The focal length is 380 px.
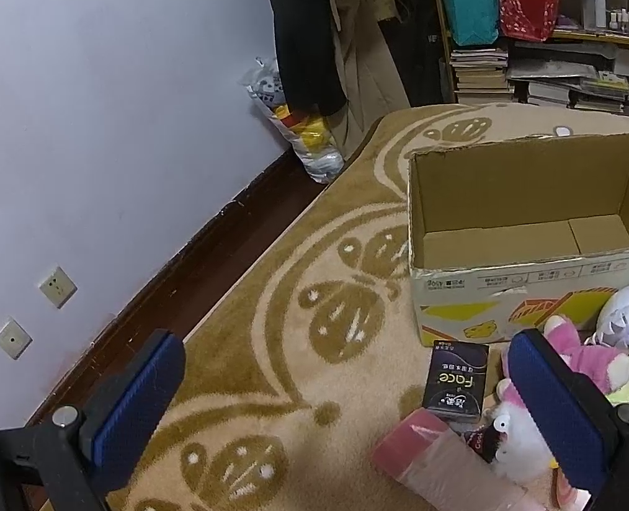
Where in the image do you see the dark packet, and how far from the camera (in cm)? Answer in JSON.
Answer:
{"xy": [453, 380], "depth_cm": 27.5}

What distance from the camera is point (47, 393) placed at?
89.1 centimetres

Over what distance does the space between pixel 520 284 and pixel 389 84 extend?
3.612ft

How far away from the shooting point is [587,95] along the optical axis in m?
0.948

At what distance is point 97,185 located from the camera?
3.043 ft

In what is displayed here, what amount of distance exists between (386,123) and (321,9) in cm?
51.7

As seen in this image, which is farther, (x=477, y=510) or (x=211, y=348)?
(x=211, y=348)

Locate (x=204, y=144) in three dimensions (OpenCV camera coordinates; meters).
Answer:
(-0.362, -0.351, 1.171)

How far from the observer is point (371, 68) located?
44.62 inches

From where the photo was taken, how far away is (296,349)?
1.240ft

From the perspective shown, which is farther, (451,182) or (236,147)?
(236,147)

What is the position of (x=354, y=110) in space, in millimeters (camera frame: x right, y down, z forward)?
(131, -490, 1223)

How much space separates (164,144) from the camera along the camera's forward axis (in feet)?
3.482

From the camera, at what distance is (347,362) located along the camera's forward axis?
347mm

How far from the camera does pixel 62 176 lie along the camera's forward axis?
0.839m

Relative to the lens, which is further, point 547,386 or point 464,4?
point 464,4

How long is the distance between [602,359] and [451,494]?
0.429 feet

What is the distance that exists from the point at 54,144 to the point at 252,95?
649 millimetres
